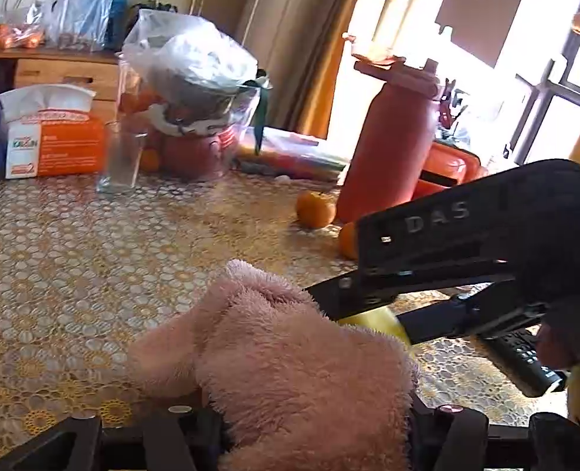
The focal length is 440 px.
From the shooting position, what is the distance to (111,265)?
14.64 inches

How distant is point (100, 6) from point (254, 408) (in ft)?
6.070

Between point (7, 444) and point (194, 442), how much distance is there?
0.184m

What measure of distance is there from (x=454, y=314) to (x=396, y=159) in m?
0.395

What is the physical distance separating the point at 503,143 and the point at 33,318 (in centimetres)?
291.3

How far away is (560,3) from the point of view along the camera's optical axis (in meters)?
2.151

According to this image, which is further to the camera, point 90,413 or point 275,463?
point 90,413

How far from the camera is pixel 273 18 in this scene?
66.63 inches

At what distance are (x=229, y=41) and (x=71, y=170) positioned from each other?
28.6 centimetres

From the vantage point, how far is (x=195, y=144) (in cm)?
58.3

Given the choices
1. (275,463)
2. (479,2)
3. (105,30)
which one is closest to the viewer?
(275,463)

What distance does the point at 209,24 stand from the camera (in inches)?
20.70

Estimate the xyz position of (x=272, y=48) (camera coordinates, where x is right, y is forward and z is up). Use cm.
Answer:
(-7.9, 173.3, 79.1)

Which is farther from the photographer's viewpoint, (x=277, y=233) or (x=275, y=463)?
(x=277, y=233)

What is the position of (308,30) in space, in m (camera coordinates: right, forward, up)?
(0.065, 1.683, 0.857)

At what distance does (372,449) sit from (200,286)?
0.998 feet

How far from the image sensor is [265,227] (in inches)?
21.18

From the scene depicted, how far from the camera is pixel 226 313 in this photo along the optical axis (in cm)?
13.9

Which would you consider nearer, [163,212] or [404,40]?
[163,212]

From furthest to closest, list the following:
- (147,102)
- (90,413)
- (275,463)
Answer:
(147,102) → (90,413) → (275,463)

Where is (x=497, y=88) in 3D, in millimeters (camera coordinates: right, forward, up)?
(1199, 2282, 896)

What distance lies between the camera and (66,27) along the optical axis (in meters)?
1.452

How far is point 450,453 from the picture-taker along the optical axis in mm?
74
